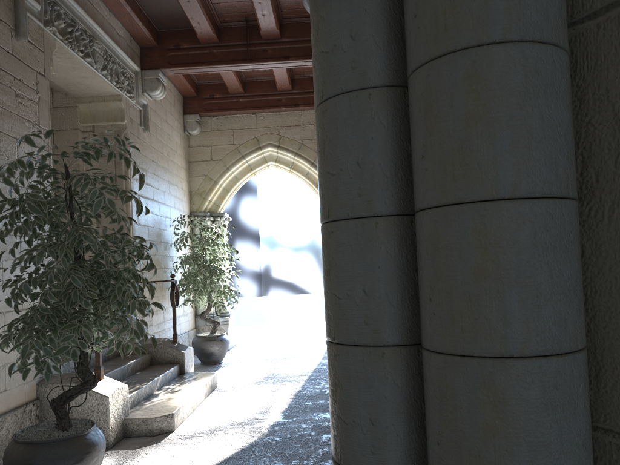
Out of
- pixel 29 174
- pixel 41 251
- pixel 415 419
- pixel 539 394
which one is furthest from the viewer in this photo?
pixel 29 174

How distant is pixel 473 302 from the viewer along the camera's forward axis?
80cm

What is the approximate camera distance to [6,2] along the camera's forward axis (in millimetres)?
2961

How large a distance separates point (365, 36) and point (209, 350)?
196 inches

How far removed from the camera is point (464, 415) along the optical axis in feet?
2.68

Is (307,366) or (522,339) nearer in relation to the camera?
(522,339)

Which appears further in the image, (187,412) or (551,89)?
(187,412)

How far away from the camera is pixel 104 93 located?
179 inches

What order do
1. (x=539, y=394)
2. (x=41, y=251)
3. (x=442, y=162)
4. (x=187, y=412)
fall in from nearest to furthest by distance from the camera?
(x=539, y=394)
(x=442, y=162)
(x=41, y=251)
(x=187, y=412)

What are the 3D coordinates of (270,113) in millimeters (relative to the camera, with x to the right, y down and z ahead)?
(-495, -1797, 6694)

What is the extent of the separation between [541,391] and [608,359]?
0.18 m

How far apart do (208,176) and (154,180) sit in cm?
140

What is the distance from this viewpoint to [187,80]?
6.14 metres

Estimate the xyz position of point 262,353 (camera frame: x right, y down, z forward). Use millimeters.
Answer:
(-561, 1130, 6328)

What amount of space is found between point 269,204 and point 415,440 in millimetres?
7737

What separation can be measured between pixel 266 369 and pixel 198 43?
10.5ft

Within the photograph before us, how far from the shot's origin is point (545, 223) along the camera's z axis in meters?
0.79

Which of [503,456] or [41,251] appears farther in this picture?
[41,251]

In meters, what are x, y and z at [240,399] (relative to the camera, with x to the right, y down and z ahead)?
(-0.53, 1.08, 4.07)

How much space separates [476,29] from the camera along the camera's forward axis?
0.80 meters

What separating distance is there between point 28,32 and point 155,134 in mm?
2289

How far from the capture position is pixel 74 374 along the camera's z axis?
3.18 m

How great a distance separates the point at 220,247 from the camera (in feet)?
19.2
